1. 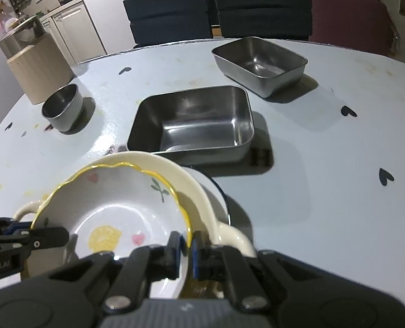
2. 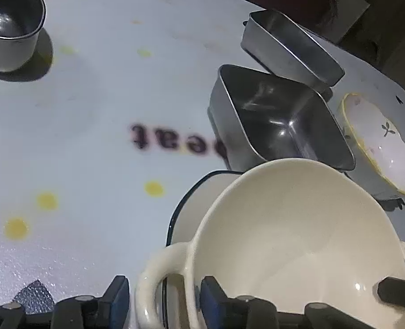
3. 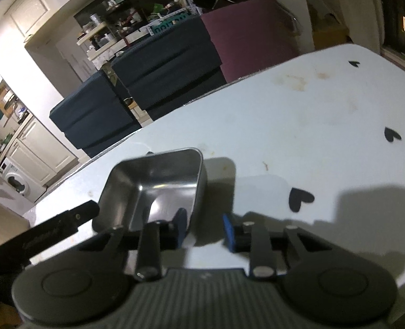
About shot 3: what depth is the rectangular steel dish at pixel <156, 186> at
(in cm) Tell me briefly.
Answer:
About 21.2 centimetres from the camera.
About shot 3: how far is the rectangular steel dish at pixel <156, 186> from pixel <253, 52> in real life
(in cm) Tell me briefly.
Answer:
Around 157.9 centimetres, point to point.
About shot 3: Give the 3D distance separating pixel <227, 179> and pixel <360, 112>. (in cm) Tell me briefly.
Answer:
Around 19.2 centimetres.
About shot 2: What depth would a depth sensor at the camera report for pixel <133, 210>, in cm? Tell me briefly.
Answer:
The depth is 21.8 centimetres.
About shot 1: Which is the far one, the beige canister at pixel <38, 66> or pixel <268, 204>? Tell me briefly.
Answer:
The beige canister at pixel <38, 66> is further.
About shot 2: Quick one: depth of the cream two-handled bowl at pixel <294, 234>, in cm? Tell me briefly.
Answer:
Approximately 21.7 centimetres.
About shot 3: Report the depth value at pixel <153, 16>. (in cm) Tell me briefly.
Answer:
About 130.7 centimetres.
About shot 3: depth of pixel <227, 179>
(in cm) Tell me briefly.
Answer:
The camera is 20.4 centimetres from pixel <227, 179>.
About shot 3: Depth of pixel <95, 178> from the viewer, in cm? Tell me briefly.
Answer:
Close to 31.6 centimetres.
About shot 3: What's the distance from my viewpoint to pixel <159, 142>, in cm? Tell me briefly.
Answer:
About 29.5 centimetres from the camera.
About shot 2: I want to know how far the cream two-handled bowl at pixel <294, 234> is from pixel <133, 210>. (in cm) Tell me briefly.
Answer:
Somewhere around 11.1 centimetres.
